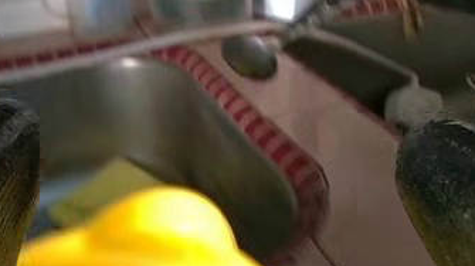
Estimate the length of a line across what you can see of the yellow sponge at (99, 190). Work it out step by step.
Physical span ≈ 9.9 cm
Opposite edges: (50, 214), (142, 170)
Span in pixels = √((142 - 50)² + (214 - 170)²) = 102 px
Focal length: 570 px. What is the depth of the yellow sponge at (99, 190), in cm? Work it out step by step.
Distance from the camera = focal length × physical span / span in pixels = 570 × 9.9 / 102 = 55.3 cm
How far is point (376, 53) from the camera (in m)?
0.655
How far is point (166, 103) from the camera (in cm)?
54.7
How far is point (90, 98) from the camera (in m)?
0.555
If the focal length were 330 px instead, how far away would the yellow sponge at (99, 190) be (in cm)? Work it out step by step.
Distance from the camera = focal length × physical span / span in pixels = 330 × 9.9 / 102 = 32.0 cm
